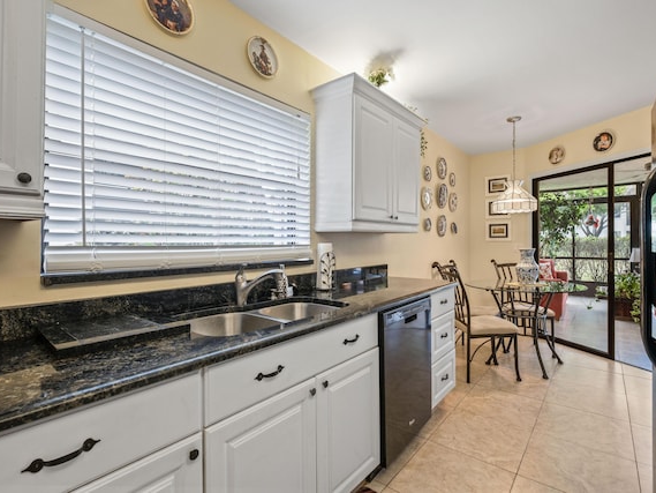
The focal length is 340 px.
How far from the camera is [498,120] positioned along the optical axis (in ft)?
11.9

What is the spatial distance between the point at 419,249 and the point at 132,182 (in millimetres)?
2910

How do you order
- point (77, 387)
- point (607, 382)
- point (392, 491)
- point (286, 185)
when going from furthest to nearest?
1. point (607, 382)
2. point (286, 185)
3. point (392, 491)
4. point (77, 387)

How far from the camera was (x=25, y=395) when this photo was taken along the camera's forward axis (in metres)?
0.74

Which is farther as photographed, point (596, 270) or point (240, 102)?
point (596, 270)

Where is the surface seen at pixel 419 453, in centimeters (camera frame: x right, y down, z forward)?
(54, 122, 201)

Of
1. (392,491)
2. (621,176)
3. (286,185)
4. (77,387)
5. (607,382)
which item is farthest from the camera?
(621,176)

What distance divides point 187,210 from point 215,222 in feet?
0.52

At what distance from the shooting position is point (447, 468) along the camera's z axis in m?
1.88

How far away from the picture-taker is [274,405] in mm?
1210

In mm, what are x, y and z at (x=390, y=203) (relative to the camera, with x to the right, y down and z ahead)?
(469, -321, 2560)

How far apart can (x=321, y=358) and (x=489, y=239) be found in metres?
4.26

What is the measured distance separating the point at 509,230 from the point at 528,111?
1795 millimetres

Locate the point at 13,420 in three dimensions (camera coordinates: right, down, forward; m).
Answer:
(-0.60, 0.33, 0.67)

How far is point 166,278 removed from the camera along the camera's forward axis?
1585mm

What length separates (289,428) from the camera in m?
1.27

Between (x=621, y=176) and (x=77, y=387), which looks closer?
(x=77, y=387)

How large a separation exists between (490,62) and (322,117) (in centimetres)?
131

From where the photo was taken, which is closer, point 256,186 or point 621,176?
point 256,186

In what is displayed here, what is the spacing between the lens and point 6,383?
811mm

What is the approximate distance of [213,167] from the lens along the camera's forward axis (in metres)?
1.79

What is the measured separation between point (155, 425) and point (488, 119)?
12.7 feet

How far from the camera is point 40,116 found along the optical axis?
0.97 meters
